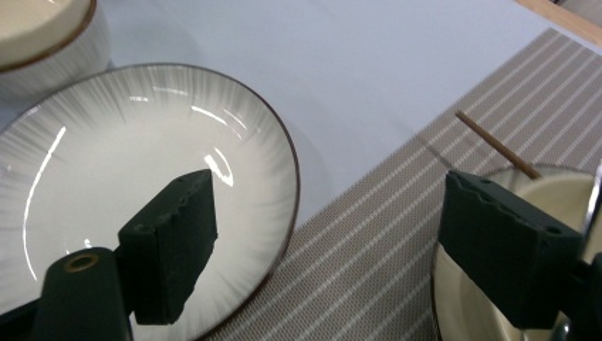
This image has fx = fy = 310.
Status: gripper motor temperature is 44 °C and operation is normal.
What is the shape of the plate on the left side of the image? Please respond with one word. Round
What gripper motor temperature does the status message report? The reported gripper motor temperature is 44 °C.
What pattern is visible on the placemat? The placemat has a pattern of light diagonal stripes on a darker woven background.
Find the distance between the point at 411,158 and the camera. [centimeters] 24 cm.
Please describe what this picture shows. The picture shows two dark gripper fingers above a table set with pale, dark-rimmed dishes, a striped placemat and a thin brown stick resting in the dishware on the right.
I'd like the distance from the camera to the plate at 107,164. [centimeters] 20 cm.
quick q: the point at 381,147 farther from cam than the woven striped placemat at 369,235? Yes.
